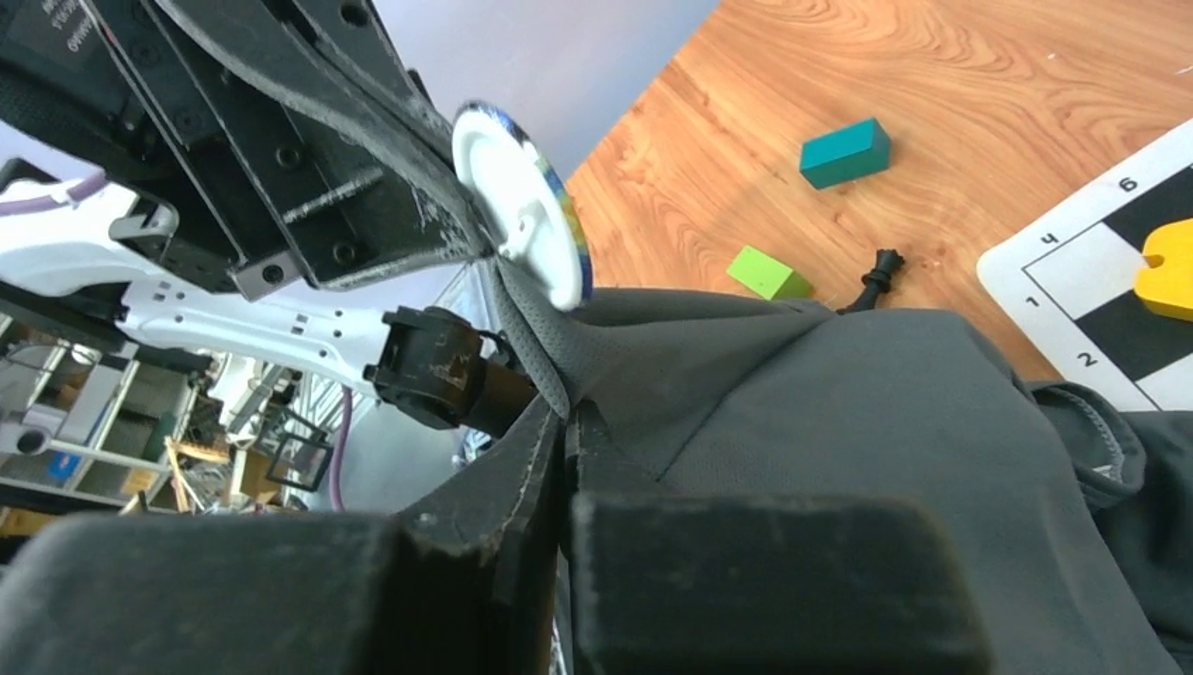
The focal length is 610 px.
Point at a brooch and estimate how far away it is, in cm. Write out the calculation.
Position in the image: (522, 210)
Edge pixels: (470, 102), (576, 307)
Size in the image = √((576 - 470)² + (307 - 102)²) = 231 px
True size ≈ 4.1 cm
Distance from the camera = focal length × true size / size in the image = 610 × 4.1 / 231 = 10.8 cm
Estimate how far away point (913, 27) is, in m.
0.419
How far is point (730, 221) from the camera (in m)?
0.475
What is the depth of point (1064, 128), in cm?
31.6
